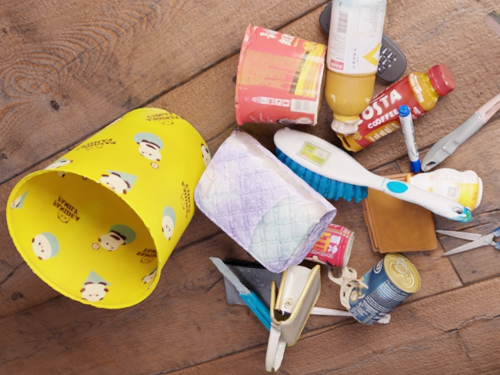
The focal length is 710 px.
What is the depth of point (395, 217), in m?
1.075
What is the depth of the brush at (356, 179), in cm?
100.7
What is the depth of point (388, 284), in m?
1.120
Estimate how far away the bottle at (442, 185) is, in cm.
102.0
